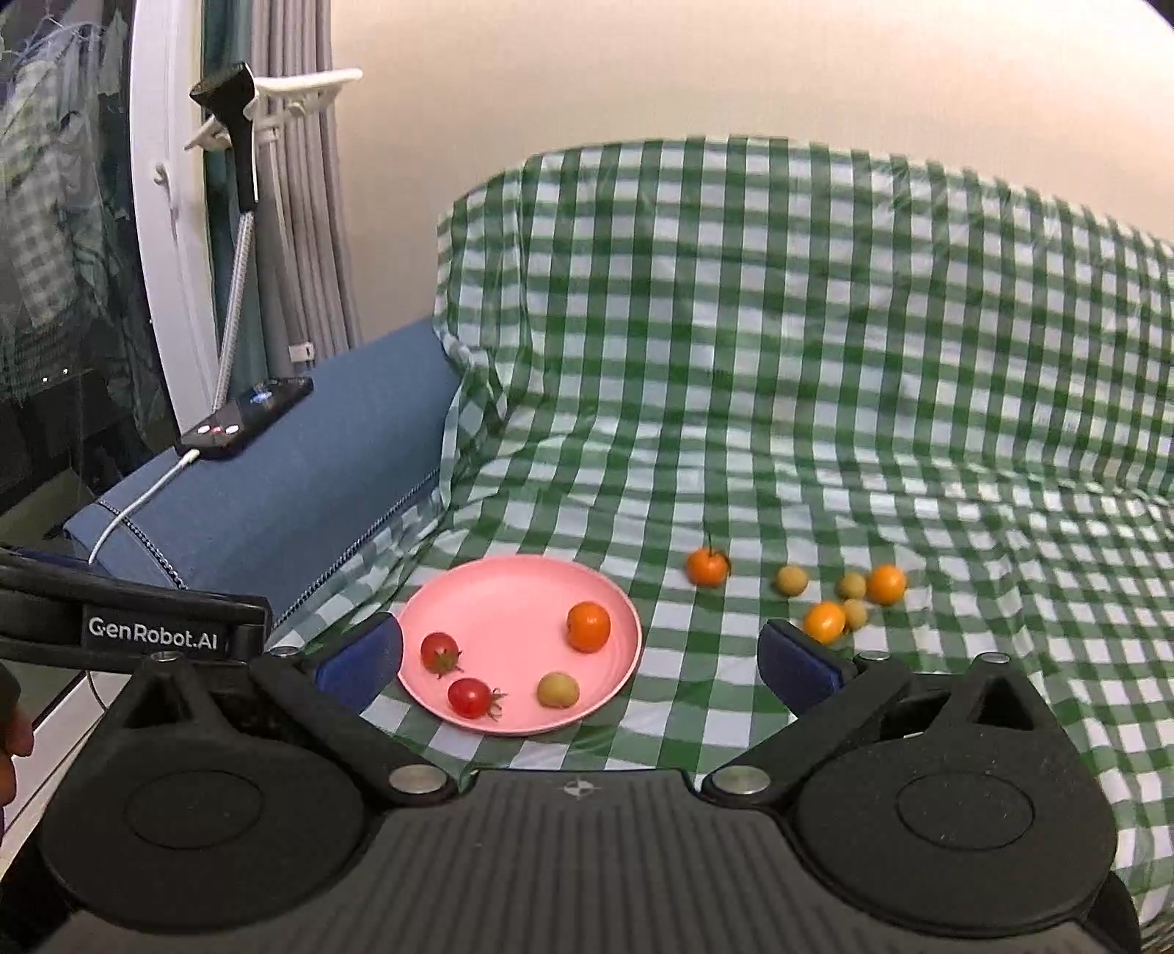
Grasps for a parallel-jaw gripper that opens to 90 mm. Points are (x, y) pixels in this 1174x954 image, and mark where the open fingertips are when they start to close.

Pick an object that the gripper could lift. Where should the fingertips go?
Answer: [[758, 574], [823, 601]]

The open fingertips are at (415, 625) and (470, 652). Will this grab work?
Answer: No

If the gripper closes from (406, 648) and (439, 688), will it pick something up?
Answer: No

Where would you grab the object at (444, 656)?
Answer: [[419, 636], [472, 676]]

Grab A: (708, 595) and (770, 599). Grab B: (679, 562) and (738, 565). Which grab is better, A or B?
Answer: B

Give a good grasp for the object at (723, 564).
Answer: [[677, 558], [740, 575]]

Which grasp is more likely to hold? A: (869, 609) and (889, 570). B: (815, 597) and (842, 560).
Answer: A

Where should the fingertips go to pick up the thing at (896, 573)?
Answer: [[844, 567], [922, 606]]

